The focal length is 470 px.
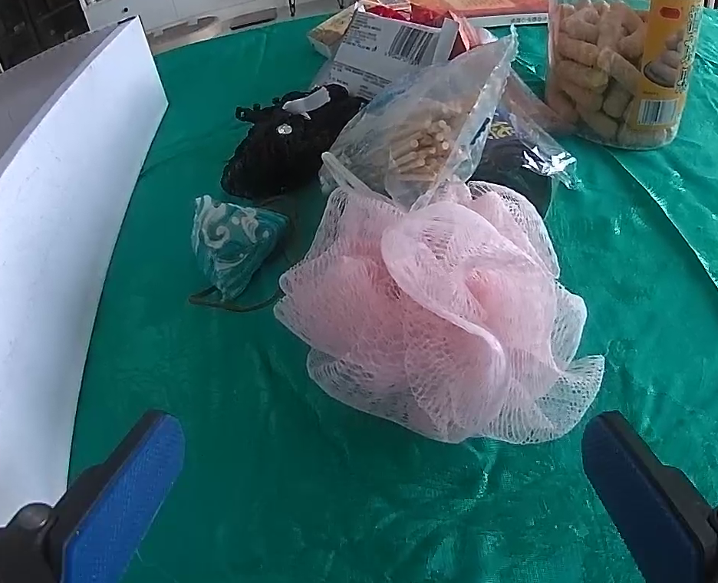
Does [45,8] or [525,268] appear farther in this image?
[45,8]

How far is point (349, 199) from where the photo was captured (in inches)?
7.04

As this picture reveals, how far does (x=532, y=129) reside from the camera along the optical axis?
228mm

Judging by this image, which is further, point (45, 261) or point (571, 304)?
point (45, 261)

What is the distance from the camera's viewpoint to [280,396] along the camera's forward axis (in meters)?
0.216

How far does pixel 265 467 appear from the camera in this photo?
0.193 metres

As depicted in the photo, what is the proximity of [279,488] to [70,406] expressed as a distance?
127 millimetres

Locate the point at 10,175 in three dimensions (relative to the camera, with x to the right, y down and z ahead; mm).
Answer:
(-183, -57, 190)

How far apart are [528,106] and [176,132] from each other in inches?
12.70

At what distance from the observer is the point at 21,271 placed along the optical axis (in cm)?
19.5

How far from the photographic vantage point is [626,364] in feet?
0.653

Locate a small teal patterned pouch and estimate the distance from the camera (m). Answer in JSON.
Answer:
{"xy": [228, 247], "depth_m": 0.244}

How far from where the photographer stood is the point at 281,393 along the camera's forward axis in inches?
8.55

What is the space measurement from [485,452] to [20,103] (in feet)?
1.653

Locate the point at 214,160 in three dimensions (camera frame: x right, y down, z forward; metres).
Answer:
(-0.121, -0.108, 0.368)

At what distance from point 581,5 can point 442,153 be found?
207 millimetres

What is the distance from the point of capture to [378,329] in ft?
0.521

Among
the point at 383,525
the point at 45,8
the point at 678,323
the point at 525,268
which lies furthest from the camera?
the point at 45,8

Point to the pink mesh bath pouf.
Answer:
(443, 320)
